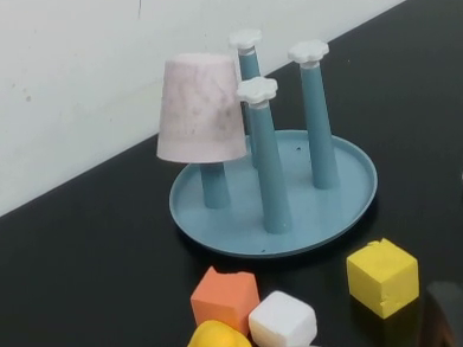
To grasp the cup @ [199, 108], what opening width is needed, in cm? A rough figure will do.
Approximately 7 cm.
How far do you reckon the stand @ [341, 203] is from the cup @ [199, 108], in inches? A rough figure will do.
Approximately 6 in.
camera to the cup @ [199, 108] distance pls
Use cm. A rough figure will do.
Approximately 59 cm.
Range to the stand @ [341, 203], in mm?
Approximately 641 mm.
